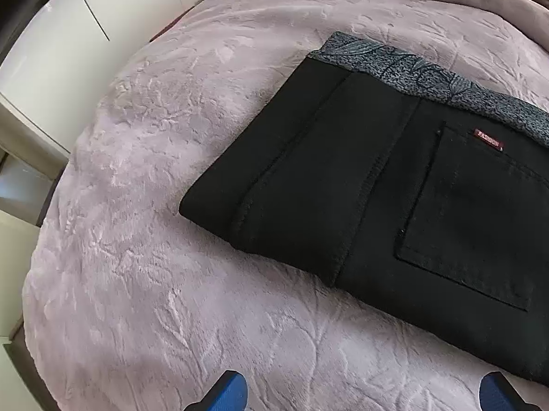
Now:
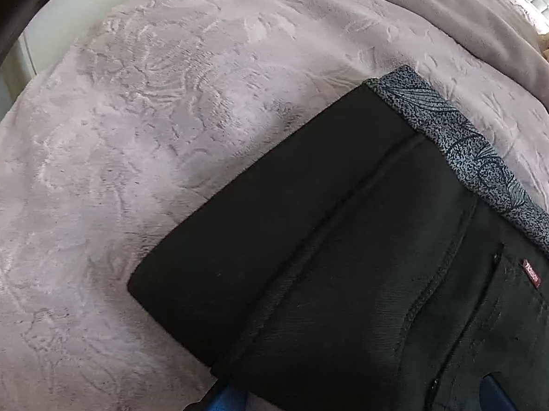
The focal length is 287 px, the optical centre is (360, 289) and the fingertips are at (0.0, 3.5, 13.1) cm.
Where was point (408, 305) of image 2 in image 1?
[362, 179]
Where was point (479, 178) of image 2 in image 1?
[418, 84]
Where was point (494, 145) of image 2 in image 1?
[438, 58]
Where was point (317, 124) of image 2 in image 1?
[281, 93]
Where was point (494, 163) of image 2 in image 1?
[430, 70]
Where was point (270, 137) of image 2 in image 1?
[255, 112]
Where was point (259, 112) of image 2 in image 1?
[244, 101]
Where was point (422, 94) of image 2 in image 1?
[352, 46]
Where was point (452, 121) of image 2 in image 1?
[382, 54]
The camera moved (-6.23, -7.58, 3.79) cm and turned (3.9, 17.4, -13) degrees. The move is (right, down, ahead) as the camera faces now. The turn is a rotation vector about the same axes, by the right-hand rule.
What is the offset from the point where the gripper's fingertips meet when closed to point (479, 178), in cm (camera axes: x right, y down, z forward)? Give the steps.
Same point in image 1: (418, 84)
Lens distortion: too large to triangulate
Depth ≈ 18.4 cm
Right of the camera ≈ 8.6 cm
Down from the camera ≈ -8.1 cm
Offset = (right, down, depth) − fingertips = (8.6, -8.1, 18.4) − (0.0, 3.5, 13.1) = (8.6, -11.6, 5.3) cm
Is that point where the fingertips would close? no
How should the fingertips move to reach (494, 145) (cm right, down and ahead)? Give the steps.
Same point in image 1: (438, 58)
Lens distortion: too large to triangulate
Depth ≈ 22.1 cm
Right of the camera ≈ 12.4 cm
Down from the camera ≈ -13.4 cm
Offset = (right, down, depth) − fingertips = (12.4, -13.4, 22.1) − (0.0, 3.5, 13.1) = (12.4, -16.9, 9.0) cm
Is that point where the fingertips would close? no
